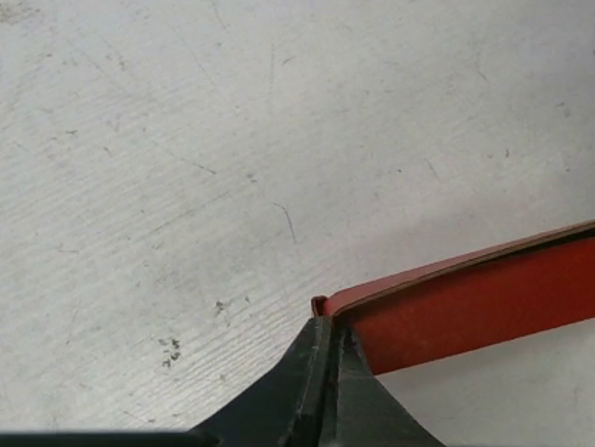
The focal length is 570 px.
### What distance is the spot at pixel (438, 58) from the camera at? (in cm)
26.6 centimetres.

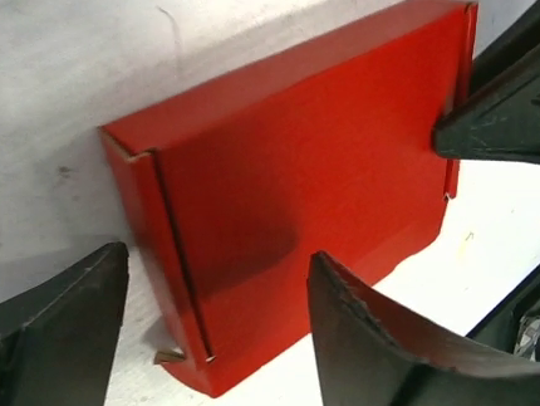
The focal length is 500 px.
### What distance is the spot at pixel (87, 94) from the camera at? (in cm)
12.3 centimetres.

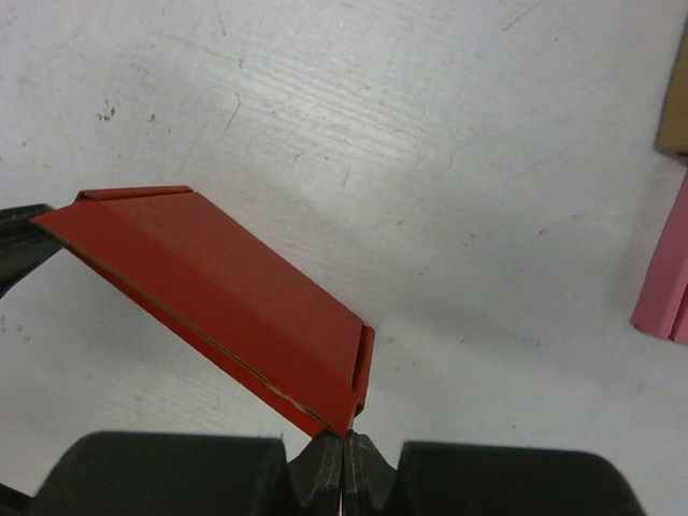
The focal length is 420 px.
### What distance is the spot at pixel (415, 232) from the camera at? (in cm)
21.3 centimetres.

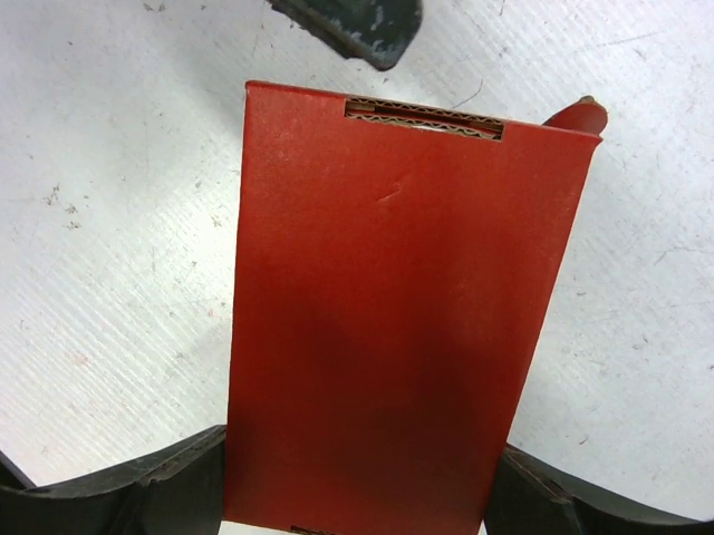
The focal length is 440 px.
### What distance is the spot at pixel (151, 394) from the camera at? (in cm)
20.8 centimetres.

